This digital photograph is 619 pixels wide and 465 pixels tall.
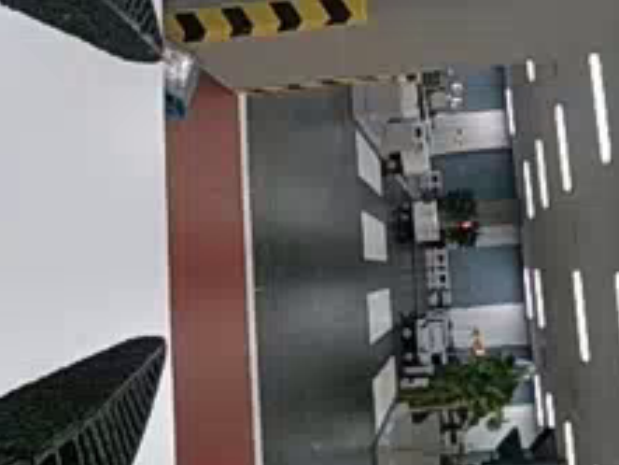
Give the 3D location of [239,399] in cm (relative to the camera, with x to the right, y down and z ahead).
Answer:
(-32.1, 79.5, 304.2)

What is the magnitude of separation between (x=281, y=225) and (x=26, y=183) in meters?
3.47

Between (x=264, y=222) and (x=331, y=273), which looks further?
(x=331, y=273)

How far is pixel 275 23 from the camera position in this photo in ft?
7.53

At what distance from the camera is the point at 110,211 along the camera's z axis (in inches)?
19.96

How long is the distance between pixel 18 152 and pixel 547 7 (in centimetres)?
223.5

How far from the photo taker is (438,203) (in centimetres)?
1118.7

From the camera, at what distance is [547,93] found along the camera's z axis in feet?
29.35

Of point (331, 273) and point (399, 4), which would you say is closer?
point (399, 4)

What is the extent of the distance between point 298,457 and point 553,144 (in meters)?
7.20

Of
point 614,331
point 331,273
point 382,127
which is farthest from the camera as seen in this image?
point 382,127

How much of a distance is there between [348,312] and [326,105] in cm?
194.1

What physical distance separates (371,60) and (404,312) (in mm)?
7768

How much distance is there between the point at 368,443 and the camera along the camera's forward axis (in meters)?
6.14

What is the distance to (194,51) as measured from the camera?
2544mm

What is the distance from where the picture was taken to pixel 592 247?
7.35 m

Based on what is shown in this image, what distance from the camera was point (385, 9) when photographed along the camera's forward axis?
2188mm

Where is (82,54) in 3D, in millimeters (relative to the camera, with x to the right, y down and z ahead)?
(-171, -137, 485)

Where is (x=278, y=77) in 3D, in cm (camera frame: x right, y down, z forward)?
(-13.7, -73.2, 287.1)

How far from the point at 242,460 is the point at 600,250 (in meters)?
5.49

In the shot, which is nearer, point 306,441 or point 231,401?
point 231,401

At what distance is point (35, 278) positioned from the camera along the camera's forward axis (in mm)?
420

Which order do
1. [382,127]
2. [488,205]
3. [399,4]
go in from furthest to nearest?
[488,205] > [382,127] > [399,4]
